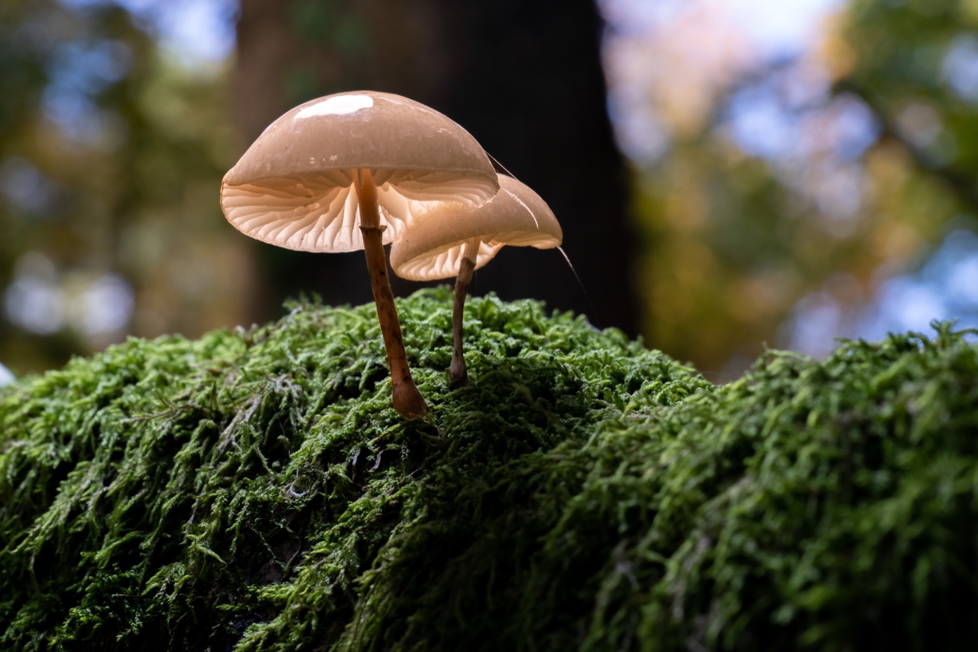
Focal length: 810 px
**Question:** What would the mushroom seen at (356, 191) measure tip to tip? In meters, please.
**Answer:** about 0.062 meters

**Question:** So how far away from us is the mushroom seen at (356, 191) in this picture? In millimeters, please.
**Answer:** about 156 millimeters

